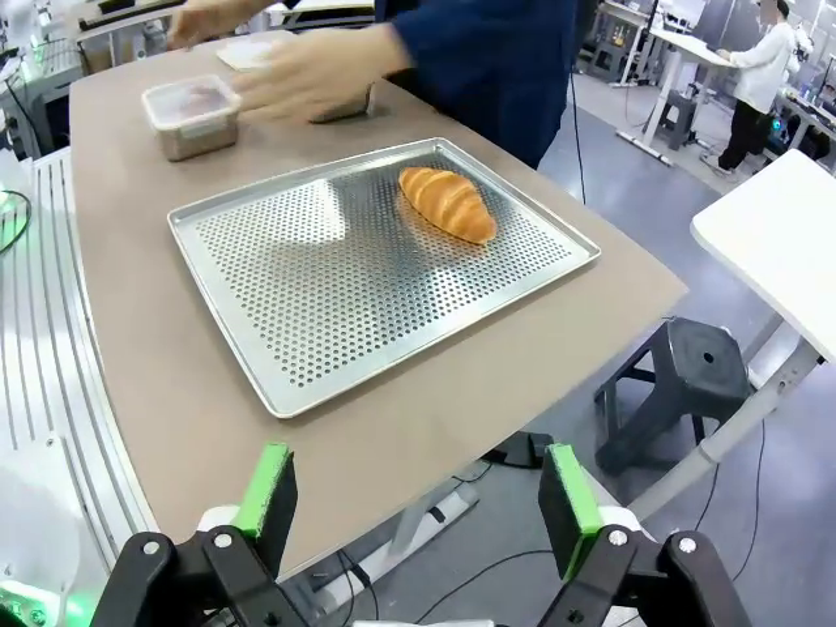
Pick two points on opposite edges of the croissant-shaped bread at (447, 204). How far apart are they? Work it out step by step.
Real span ~ 6.4 cm
Edges: (436, 225), (463, 176)
Apparent span = sqrt((463 - 436)**2 + (225 - 176)**2) = 56 px
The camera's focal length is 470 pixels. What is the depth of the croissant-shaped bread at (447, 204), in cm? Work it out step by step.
Distance = focal length * real span / apparent span = 470 * 6.4 / 56 = 53.7 cm
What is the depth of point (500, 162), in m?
0.657
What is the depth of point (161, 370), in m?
0.357
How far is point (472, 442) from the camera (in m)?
0.355
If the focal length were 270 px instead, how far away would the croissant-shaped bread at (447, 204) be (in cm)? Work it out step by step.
Distance = focal length * real span / apparent span = 270 * 6.4 / 56 = 30.9 cm
